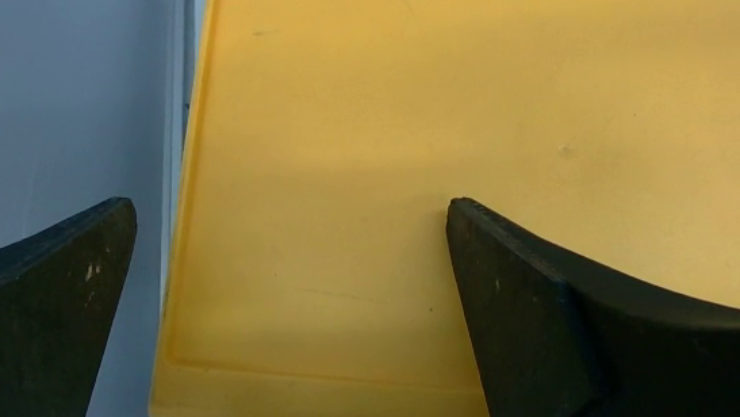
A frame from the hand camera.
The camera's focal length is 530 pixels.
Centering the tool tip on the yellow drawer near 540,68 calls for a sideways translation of 3.0 inches to the right.
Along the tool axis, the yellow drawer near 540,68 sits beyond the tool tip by 1.6 inches.
